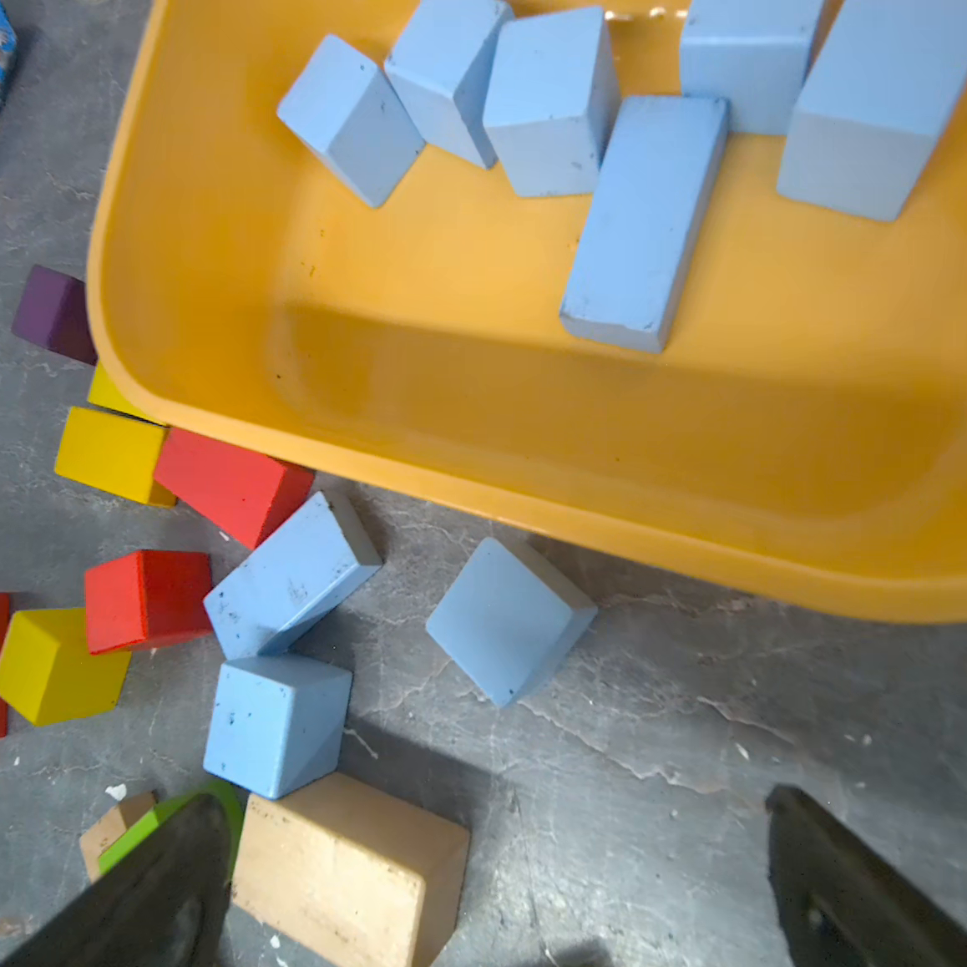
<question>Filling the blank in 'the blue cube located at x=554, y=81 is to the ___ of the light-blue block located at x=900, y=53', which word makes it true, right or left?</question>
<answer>left</answer>
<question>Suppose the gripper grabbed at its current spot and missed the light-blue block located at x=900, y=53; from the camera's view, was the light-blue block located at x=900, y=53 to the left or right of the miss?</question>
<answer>right</answer>
